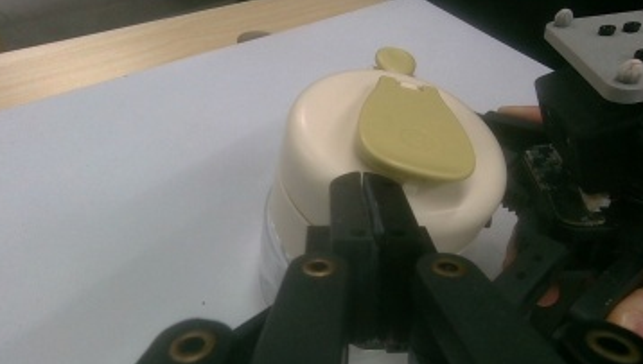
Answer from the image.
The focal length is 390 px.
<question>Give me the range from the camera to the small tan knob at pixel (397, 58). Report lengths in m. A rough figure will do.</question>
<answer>0.17 metres</answer>
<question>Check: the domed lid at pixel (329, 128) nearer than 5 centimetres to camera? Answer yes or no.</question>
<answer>No</answer>
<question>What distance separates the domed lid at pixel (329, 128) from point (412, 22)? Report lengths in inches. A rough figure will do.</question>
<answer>16 inches</answer>
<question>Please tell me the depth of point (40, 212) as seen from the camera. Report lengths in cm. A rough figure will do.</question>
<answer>21 centimetres</answer>
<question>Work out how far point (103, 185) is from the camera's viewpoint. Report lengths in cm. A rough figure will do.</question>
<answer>23 centimetres</answer>
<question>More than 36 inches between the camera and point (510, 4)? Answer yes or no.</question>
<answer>No</answer>
